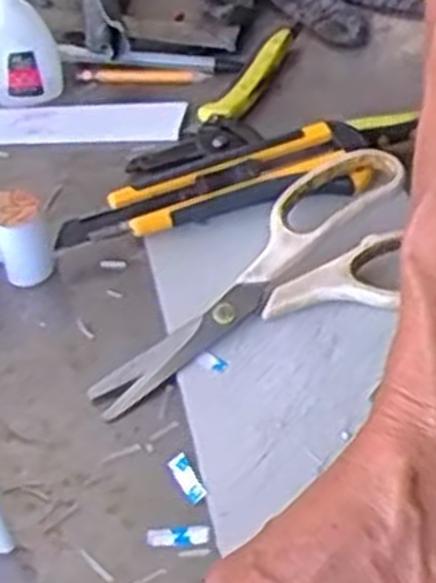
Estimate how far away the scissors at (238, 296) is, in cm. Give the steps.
Opposite edges: (93, 400), (380, 151)
True size across the line of sight ≈ 17.8 cm
Size in pixels = √((380 − 93)² + (400 − 151)²) = 380 px
Focal length ≈ 1000 px
Distance = focal length × true size / size in pixels = 1000 × 17.8 / 380 = 46.8 cm
